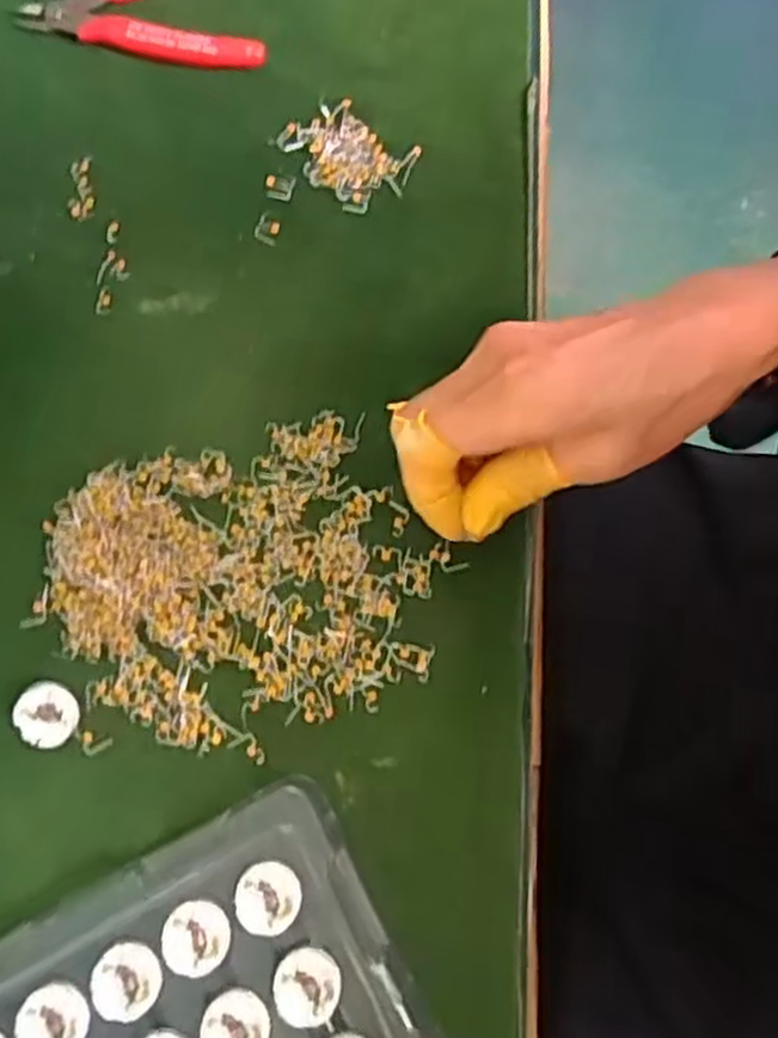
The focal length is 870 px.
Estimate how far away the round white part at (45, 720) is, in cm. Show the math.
Edges: (10, 717), (80, 717)
Real span ≈ 2.7 cm
Span in the image = 80 − 10 = 70 px
Depth = focal length × real span / span in the image = 870 × 2.7 / 70 = 33.6 cm
